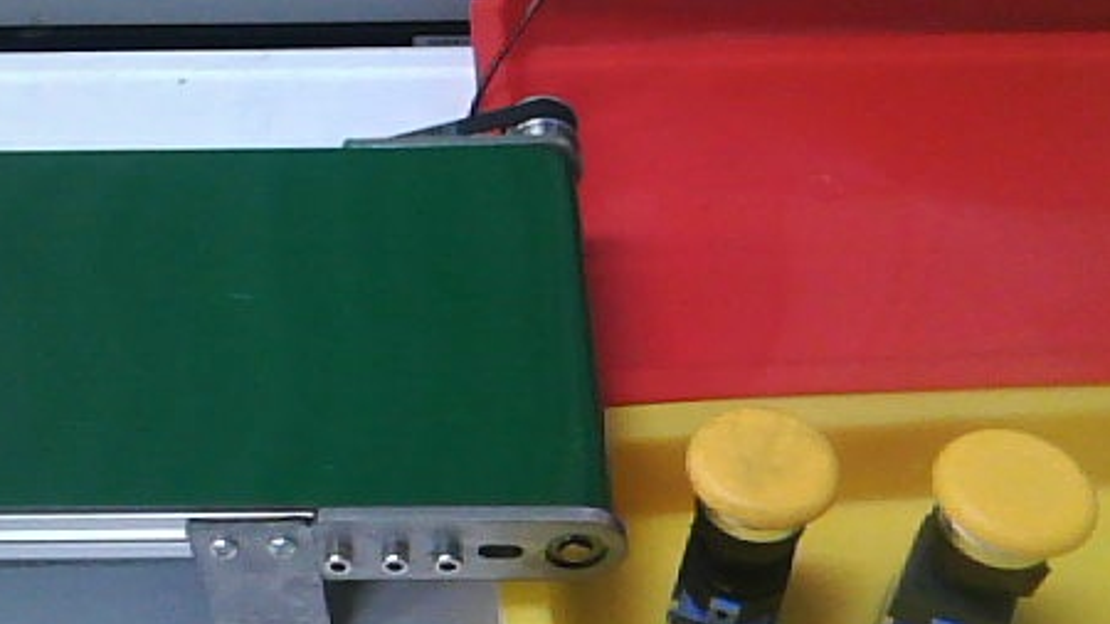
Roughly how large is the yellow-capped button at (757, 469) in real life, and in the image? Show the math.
Real size ≈ 3.7 cm
Opposite edges: (689, 469), (837, 469)
Size in pixels = 837 − 689 = 148 px
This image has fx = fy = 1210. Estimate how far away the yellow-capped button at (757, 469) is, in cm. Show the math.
Depth = focal length × real size / size in pixels = 1210 × 3.7 / 148 = 30.2 cm
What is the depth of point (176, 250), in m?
0.379
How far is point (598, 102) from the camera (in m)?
0.532
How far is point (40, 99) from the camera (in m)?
0.550
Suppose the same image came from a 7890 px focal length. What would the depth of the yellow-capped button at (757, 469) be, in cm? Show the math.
Depth = focal length × real size / size in pixels = 7890 × 3.7 / 148 = 197.2 cm
